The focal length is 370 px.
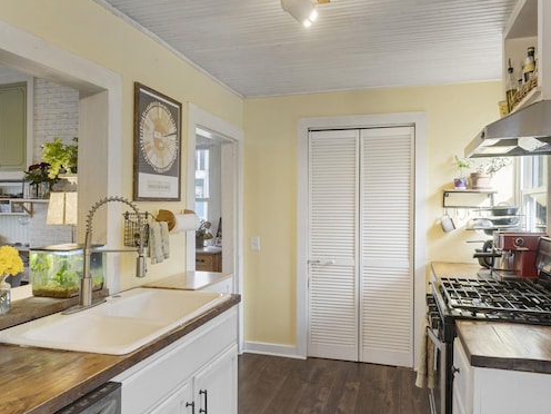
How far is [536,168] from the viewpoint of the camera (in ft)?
8.64

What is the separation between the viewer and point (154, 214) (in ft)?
7.63

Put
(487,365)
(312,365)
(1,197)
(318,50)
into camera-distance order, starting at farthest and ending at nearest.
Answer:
(1,197) > (312,365) > (318,50) > (487,365)

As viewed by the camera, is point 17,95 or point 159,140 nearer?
point 159,140

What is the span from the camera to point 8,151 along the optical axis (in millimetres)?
3788

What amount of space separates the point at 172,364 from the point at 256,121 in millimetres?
2565

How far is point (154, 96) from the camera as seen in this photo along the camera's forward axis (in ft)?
7.51

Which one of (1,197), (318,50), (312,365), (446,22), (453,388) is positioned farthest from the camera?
(1,197)

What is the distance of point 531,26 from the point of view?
181 centimetres

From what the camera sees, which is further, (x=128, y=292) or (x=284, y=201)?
(x=284, y=201)

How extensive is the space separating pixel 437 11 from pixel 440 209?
1.66 m

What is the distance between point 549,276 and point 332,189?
1.84m

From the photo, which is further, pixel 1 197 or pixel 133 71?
pixel 1 197

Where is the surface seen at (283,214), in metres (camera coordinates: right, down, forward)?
(0.08, 0.07, 3.52)

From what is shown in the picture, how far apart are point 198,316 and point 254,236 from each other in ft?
6.38

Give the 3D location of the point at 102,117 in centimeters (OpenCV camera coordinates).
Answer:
(-87, -45, 195)

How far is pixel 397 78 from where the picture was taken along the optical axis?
2961 millimetres

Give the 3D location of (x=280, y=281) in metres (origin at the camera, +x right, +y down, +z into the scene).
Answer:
(0.05, 0.70, 3.55)

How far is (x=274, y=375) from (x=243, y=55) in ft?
8.22

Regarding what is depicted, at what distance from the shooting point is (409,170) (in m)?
3.15

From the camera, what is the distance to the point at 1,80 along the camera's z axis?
3.77 metres

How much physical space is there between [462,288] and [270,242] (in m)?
1.91

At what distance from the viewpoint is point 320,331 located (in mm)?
3422
